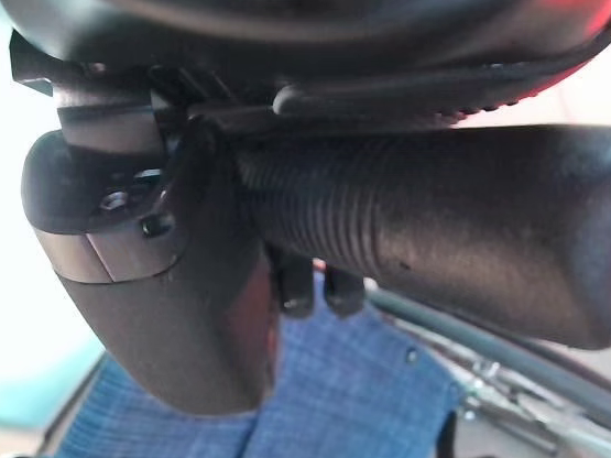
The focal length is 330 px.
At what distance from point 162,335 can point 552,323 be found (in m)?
0.076

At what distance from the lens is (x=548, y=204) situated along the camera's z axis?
0.059 meters

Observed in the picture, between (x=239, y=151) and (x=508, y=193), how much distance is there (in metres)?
0.056

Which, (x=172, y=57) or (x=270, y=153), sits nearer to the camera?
(x=172, y=57)

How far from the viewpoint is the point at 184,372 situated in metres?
0.072

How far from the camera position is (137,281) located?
0.060m

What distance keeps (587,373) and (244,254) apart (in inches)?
11.49

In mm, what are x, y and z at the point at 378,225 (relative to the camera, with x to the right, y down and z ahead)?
(16, -1, 72)

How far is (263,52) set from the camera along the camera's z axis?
0.168 feet

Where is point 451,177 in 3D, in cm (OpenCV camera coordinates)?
(2.9, -1.0, 6.7)

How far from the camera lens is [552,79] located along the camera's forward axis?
0.185 ft

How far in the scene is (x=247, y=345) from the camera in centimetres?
7.8

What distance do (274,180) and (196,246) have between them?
0.074ft

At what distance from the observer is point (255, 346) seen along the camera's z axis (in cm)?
8.0

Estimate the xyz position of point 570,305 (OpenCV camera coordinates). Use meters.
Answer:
(0.046, 0.013, 0.058)

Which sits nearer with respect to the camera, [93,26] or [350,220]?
[93,26]

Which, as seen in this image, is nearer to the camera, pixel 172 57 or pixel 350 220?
pixel 172 57

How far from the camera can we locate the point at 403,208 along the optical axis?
70mm

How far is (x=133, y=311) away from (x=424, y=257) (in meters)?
0.060

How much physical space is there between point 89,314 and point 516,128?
3.60 inches

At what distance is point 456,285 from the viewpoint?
68 millimetres
